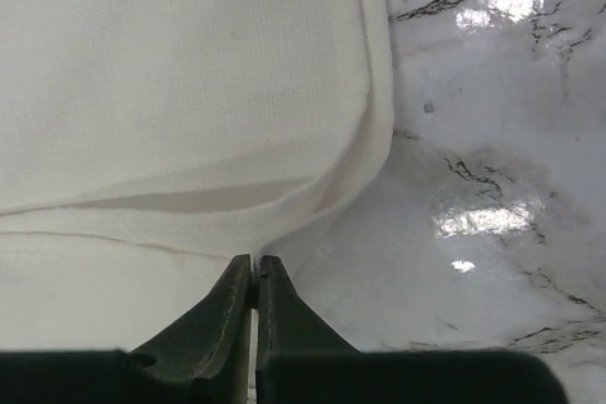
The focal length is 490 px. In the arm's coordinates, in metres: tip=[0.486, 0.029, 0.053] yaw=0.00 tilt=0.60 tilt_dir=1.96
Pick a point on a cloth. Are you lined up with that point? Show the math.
Cloth: at (153, 80)
Going straight down, the gripper lands at: (282, 230)
Offset right in the picture ≈ -0.046 m
Offset up in the picture ≈ 0.052 m
Picture right, in the arm's axes = (cos(yaw), sin(yaw)) = (cos(0.00), sin(0.00)) = (1.000, 0.000)
Picture up, in the arm's axes = (-sin(yaw), cos(yaw)) = (0.000, 1.000)
Move = offset right * picture right + offset up * picture up = -0.046 * (1.000, 0.000) + 0.052 * (0.000, 1.000) = (-0.046, 0.052) m
New position = tip + move = (0.486, 0.029) + (-0.046, 0.052) = (0.440, 0.081) m
Length of the move = sqrt((-0.046)^2 + 0.052^2) = 0.069 m
Lined up (within 0.02 m)? 0.069 >= 0.02, so no
